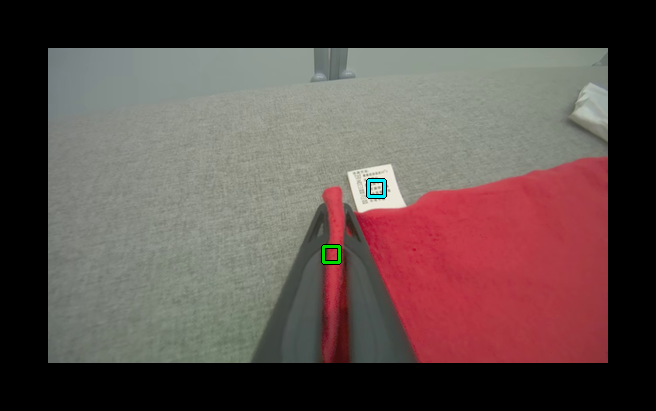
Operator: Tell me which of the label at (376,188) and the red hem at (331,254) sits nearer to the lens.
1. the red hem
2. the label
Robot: 1.
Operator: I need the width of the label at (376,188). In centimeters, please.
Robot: 2.6 cm.
